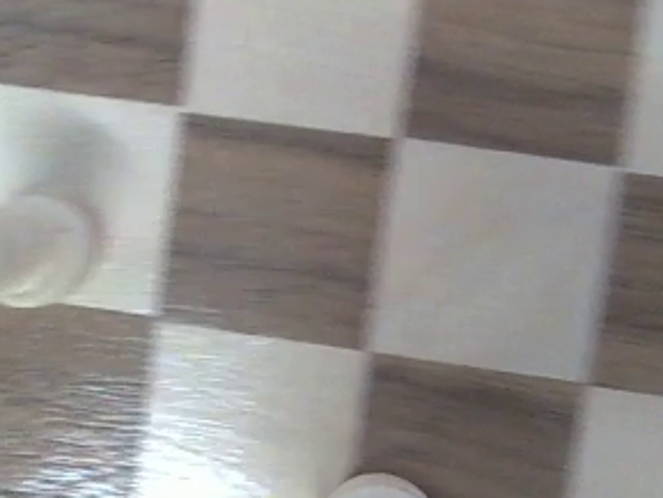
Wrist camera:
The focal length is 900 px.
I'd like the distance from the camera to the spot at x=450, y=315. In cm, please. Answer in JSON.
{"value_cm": 12.5}
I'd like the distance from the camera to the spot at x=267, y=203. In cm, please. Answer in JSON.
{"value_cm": 12.7}
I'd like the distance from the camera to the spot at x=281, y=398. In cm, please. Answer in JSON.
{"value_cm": 12.7}
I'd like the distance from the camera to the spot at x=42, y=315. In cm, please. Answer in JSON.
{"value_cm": 13.0}
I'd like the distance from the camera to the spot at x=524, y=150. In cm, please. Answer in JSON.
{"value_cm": 12.3}
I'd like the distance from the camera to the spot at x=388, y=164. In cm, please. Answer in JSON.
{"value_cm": 12.5}
